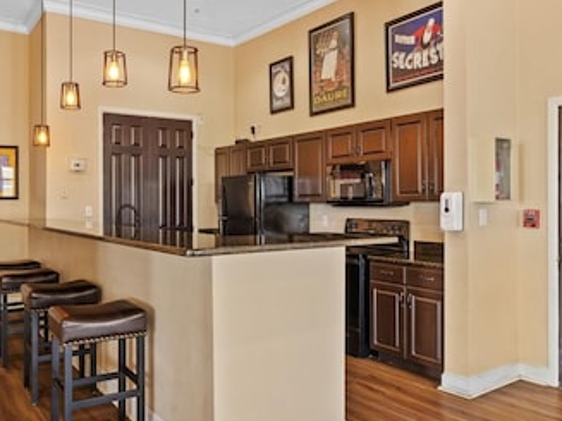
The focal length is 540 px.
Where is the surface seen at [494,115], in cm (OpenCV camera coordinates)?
(145, -65, 381)

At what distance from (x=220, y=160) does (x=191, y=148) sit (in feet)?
1.30

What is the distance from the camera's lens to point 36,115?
18.9 feet

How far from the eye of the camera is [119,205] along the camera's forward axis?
19.8 feet

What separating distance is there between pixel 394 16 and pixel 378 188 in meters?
1.54

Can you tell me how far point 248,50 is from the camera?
6790 mm

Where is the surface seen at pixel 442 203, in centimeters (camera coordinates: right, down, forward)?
(108, -5, 374)

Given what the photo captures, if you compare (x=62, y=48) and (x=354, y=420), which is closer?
(x=354, y=420)

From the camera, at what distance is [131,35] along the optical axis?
612cm

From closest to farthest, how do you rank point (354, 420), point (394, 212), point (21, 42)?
point (354, 420), point (394, 212), point (21, 42)

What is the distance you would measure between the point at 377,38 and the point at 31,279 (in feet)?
12.1

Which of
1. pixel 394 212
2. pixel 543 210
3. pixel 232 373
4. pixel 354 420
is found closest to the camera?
pixel 232 373

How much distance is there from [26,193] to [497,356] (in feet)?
17.0

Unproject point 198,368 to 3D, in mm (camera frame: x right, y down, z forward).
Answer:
(-388, 734, 2494)

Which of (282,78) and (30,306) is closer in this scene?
(30,306)

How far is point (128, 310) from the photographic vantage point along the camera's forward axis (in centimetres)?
281

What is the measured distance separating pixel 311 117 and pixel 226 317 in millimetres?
3764

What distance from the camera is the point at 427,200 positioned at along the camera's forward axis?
4.42 m

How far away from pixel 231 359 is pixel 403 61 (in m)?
3.35

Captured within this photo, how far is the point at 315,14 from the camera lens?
577 cm

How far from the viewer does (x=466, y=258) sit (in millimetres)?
3659

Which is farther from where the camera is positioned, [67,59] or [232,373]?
[67,59]

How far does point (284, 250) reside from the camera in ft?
8.17
